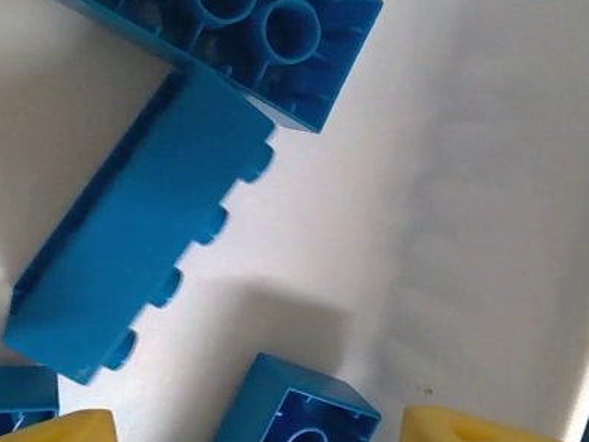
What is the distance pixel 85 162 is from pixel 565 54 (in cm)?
10.8

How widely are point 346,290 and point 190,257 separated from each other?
4.6 centimetres

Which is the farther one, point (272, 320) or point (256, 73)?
point (272, 320)

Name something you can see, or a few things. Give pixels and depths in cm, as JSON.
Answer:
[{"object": "white bin", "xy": [483, 160], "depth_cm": 14.7}]

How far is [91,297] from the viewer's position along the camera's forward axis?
0.107 m

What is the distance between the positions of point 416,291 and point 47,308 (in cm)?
9.8

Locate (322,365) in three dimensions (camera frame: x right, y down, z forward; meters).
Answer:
(0.008, 0.041, 0.168)

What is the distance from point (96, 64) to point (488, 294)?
0.345 ft

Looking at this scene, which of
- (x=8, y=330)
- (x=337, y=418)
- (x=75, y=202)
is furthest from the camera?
(x=337, y=418)

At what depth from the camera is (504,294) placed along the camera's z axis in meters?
0.138

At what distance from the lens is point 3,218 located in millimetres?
126

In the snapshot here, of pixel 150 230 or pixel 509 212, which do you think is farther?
pixel 509 212

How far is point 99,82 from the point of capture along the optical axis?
12.8 cm

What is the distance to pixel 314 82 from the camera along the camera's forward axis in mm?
128

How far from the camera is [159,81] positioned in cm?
13.3

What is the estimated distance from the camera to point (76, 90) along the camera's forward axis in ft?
0.414

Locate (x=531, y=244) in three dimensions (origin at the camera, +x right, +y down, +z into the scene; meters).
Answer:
(0.052, 0.005, 0.133)

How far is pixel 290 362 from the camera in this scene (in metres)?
0.163
